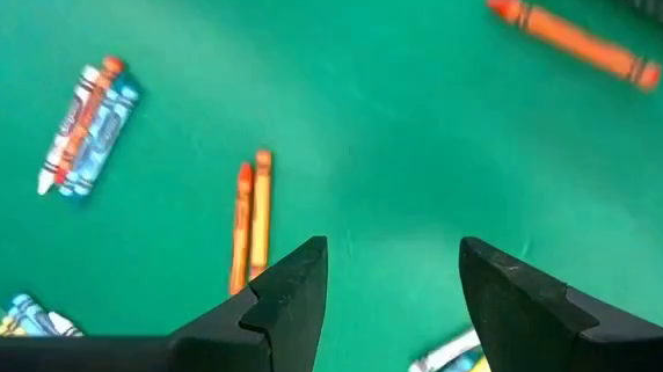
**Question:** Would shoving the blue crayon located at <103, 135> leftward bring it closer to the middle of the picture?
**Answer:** no

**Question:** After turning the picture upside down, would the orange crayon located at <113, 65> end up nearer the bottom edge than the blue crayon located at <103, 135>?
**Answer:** yes

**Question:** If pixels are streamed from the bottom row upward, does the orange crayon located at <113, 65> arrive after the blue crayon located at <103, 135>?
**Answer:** yes

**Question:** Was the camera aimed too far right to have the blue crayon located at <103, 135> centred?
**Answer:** yes

